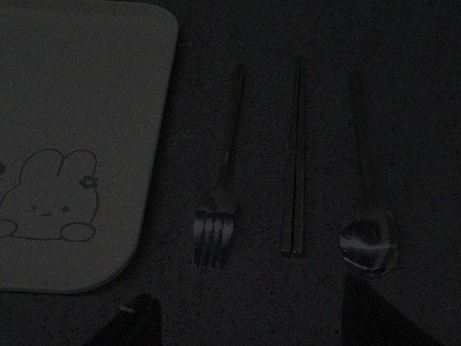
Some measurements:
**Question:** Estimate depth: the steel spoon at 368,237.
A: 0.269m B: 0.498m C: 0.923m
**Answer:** A

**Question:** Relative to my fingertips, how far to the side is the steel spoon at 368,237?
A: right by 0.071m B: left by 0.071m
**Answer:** A

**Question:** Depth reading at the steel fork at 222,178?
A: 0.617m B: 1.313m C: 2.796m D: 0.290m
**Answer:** D

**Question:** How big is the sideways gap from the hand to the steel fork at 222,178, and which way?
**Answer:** Left by 0.020m.

